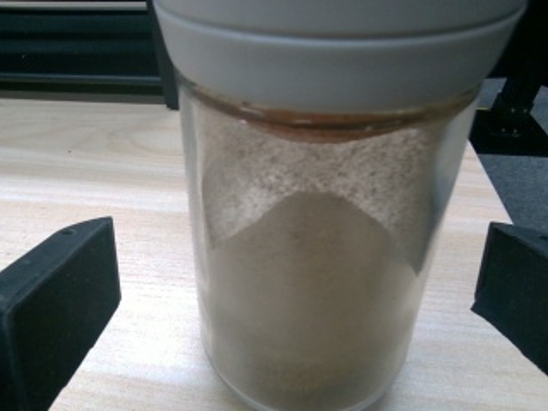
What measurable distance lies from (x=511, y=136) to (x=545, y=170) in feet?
0.530

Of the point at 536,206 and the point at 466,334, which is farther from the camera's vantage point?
the point at 536,206

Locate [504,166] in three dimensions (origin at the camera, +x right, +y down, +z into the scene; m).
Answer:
(0.685, -0.115, 1.127)

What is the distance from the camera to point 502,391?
0.487ft

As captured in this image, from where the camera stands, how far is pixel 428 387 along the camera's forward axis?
0.149 m

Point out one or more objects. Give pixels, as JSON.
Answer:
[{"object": "white lid", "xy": [341, 59]}]

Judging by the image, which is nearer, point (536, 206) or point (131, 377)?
point (131, 377)

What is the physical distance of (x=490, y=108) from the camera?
1.279 metres

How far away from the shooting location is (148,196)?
229 mm

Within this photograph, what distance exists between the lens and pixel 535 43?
1.064 metres

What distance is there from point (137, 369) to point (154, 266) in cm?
5.4

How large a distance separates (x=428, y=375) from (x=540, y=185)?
1.142 meters

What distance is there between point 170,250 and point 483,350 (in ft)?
0.507

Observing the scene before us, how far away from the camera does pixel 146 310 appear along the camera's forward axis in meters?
0.171

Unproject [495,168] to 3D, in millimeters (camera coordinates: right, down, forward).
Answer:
(657, -109, 1123)

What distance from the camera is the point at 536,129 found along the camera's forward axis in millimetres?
1241

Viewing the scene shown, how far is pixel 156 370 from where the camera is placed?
150 millimetres
